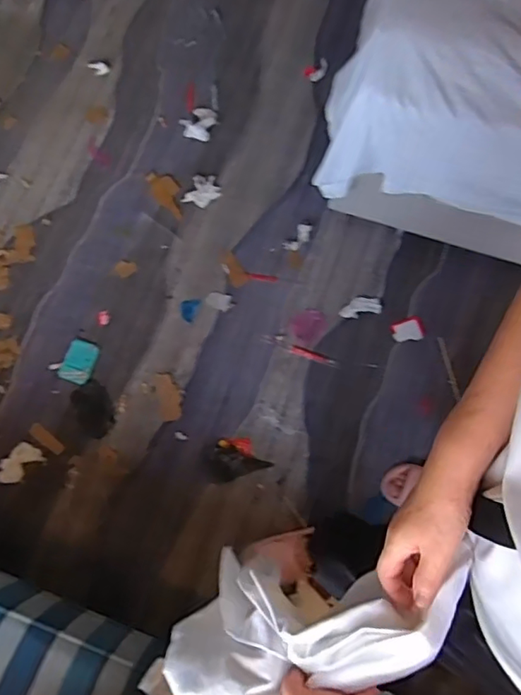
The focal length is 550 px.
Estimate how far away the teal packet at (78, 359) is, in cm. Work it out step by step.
Opposite edges: (87, 340), (70, 382)
Actual span ~ 11.3 cm
Span in the image = sqrt((87 - 70)**2 + (382 - 340)**2) = 45 px
Distance from the camera = focal length * actual span / span in the image = 550 * 11.3 / 45 = 138.1 cm
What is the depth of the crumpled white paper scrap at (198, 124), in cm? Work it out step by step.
Opposite edges: (179, 123), (217, 123)
Actual span ~ 10.8 cm
Span in the image = 217 - 179 = 38 px
Distance from the camera = focal length * actual span / span in the image = 550 * 10.8 / 38 = 156.3 cm
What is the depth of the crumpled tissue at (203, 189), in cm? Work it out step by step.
Opposite edges: (183, 194), (221, 194)
Actual span ~ 10.2 cm
Span in the image = 221 - 183 = 38 px
Distance from the camera = focal length * actual span / span in the image = 550 * 10.2 / 38 = 147.6 cm
